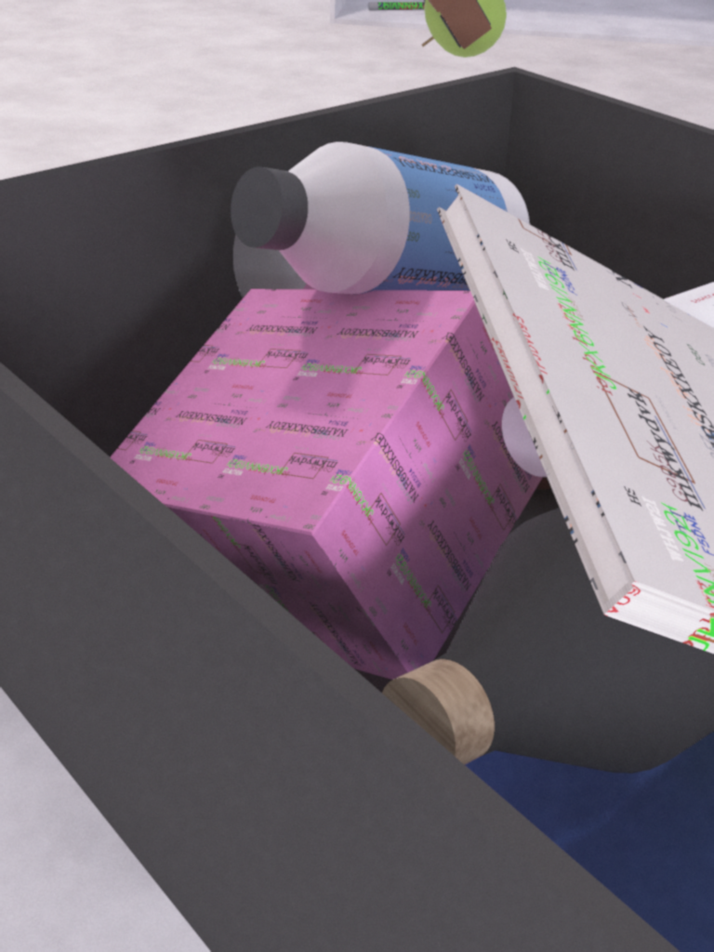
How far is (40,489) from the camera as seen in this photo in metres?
0.37

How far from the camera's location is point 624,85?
4.143 feet

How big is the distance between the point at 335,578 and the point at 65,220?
0.23 metres

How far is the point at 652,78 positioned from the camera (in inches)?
50.66

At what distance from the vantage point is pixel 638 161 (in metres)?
0.63

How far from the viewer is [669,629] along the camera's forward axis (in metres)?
0.24

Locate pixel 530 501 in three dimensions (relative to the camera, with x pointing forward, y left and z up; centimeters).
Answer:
(61.0, -9.0, -1.3)

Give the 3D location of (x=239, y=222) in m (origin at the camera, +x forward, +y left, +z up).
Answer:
(0.451, 0.045, 0.097)

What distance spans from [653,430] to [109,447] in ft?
1.23

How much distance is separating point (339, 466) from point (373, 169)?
0.12 meters

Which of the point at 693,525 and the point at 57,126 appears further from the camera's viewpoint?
the point at 57,126

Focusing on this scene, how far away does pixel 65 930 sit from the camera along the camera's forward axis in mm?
399

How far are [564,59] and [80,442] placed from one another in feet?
3.77

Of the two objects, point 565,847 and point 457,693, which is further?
point 565,847

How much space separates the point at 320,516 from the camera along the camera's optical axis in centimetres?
39.4

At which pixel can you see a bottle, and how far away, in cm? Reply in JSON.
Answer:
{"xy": [363, 218], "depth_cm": 45.0}

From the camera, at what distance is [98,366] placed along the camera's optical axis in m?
0.58

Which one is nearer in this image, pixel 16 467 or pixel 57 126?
pixel 16 467
